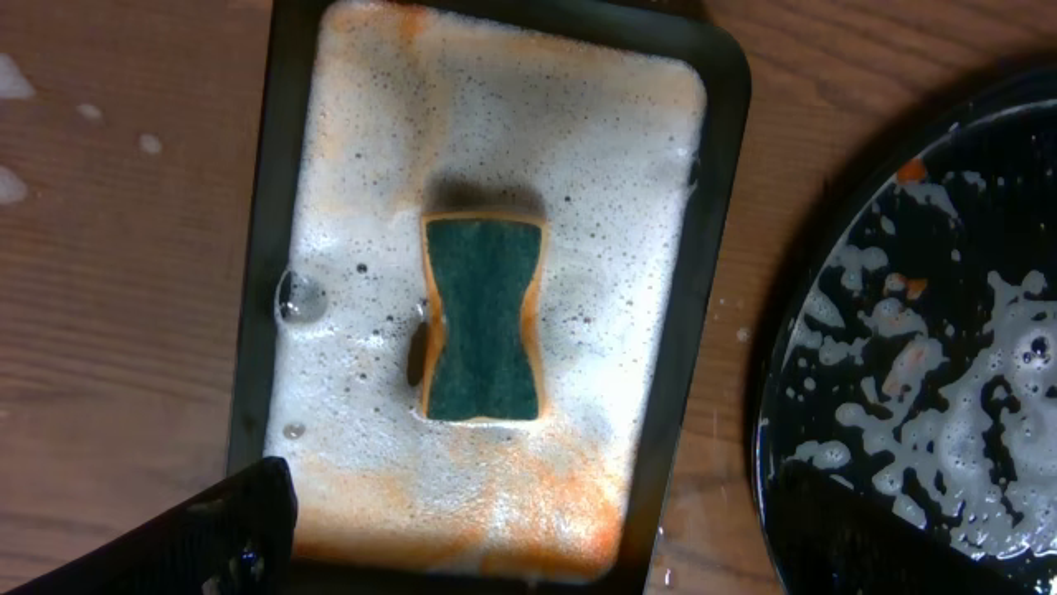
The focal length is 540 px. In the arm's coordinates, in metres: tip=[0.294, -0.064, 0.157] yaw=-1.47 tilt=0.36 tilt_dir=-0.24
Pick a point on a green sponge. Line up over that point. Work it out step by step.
Green sponge: at (481, 314)
Going straight down, the gripper lands at: (491, 342)
Error right in the image ≈ -0.004 m
Error up in the image ≈ 0.011 m
Image right, in the arm's axes = (cos(yaw), sin(yaw)) = (cos(-1.47), sin(-1.47)) = (0.101, -0.995)
Image up, in the arm's axes = (-sin(yaw), cos(yaw)) = (0.995, 0.101)
Move = error right · image right + error up · image up = -0.004 · (0.101, -0.995) + 0.011 · (0.995, 0.101) = (0.011, 0.005) m
Target = tip + move = (0.294, -0.064) + (0.011, 0.005) = (0.305, -0.059) m
Length of the move = √(0.011² + 0.005²) = 0.012 m
Lined up to begin with (within 0.02 m)? 0.012 < 0.02, so yes
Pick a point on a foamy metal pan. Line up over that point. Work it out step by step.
Foamy metal pan: at (256, 248)
Going straight down, the gripper lands at: (491, 342)
Error right in the image ≈ -0.103 m
Error up in the image ≈ 0.039 m
Image right, in the arm's axes = (cos(yaw), sin(yaw)) = (cos(-1.47), sin(-1.47)) = (0.101, -0.995)
Image up, in the arm's axes = (-sin(yaw), cos(yaw)) = (0.995, 0.101)
Move = error right · image right + error up · image up = -0.103 · (0.101, -0.995) + 0.039 · (0.995, 0.101) = (0.028, 0.106) m
Target = tip + move = (0.294, -0.064) + (0.028, 0.106) = (0.322, 0.042) m
Length of the move = √(0.028² + 0.106²) = 0.110 m
Lined up to begin with (within 0.02 m)? 0.110 ≥ 0.02, so no
